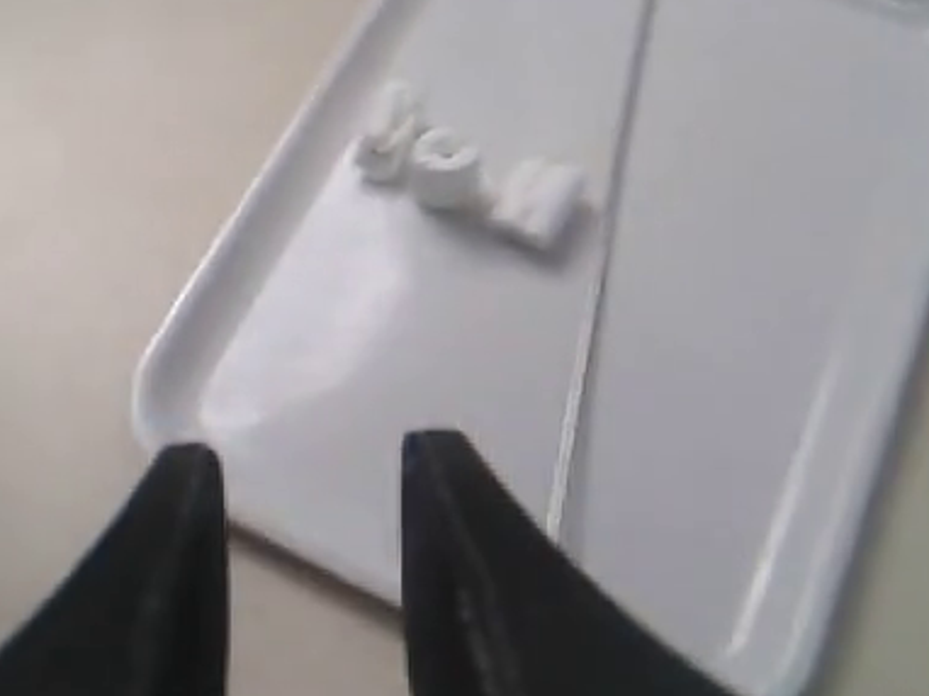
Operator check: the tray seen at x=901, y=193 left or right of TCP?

right

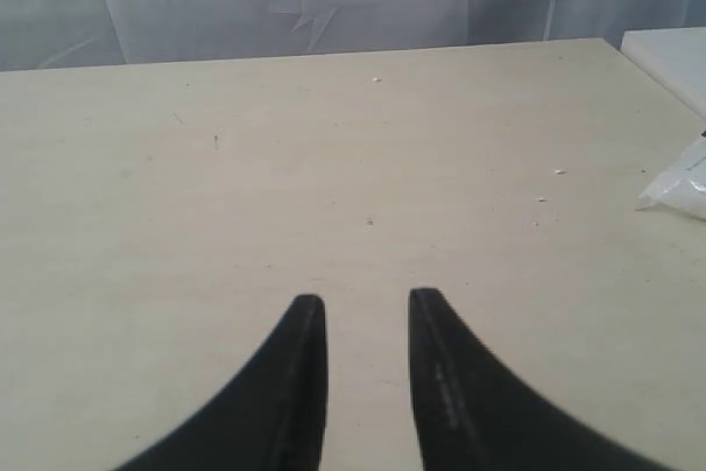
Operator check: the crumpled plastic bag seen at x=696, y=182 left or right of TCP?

right

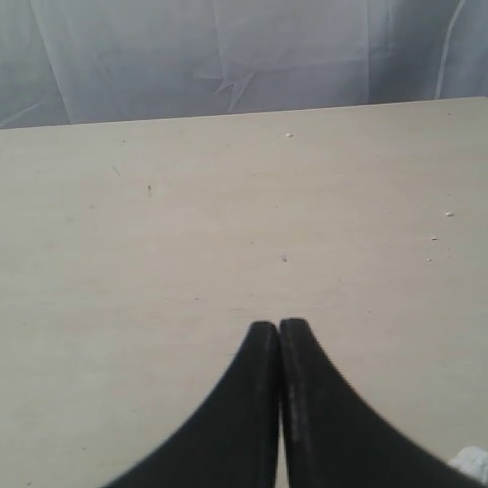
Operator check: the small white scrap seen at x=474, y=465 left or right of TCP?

right

